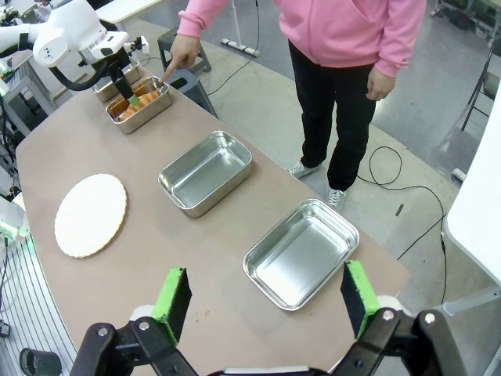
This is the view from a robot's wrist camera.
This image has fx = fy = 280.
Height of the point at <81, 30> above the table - 334 mm
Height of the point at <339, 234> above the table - 18 mm
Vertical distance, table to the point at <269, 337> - 0 mm
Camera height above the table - 499 mm
